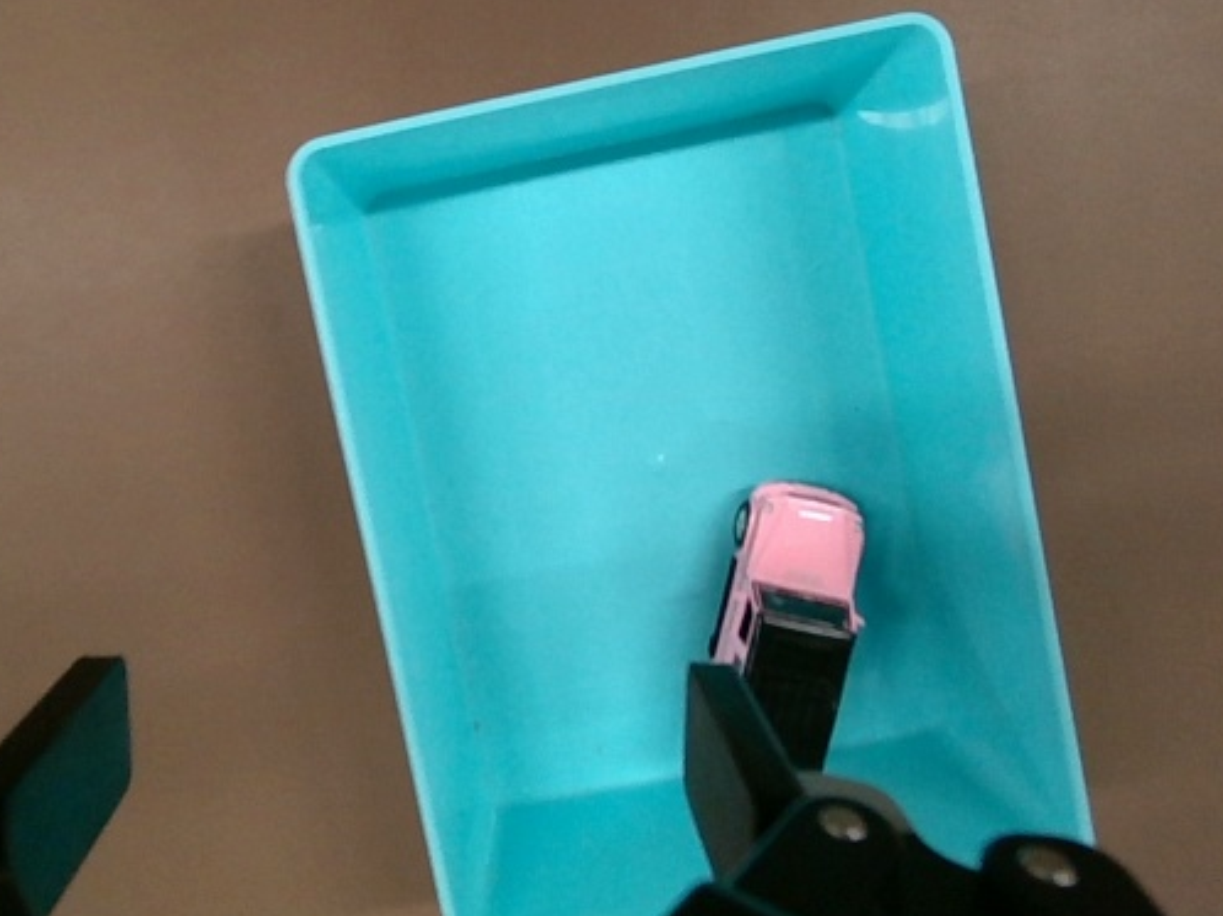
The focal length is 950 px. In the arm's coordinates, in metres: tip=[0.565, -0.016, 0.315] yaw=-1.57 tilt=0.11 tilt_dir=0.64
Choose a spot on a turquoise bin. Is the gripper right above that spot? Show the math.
Turquoise bin: pixel (617, 298)
Spot straight below the gripper: (488, 457)
Error right in the image ≈ 0.056 m
Error up in the image ≈ 0.069 m
Image right, in the arm's axes = (cos(yaw), sin(yaw)) = (cos(-1.57), sin(-1.57)) = (0.001, -1.000)
Image up, in the arm's axes = (-sin(yaw), cos(yaw)) = (1.000, 0.001)
Move = error right × image right + error up × image up = 0.056 × (0.001, -1.000) + 0.069 × (1.000, 0.001) = (0.069, -0.056) m
New position = tip + move = (0.565, -0.016) + (0.069, -0.056) = (0.634, -0.072) m
Length of the move = √(0.069² + (-0.056)²) = 0.089 m
Lined up (within 0.02 m)? 0.089 ≥ 0.02, so no
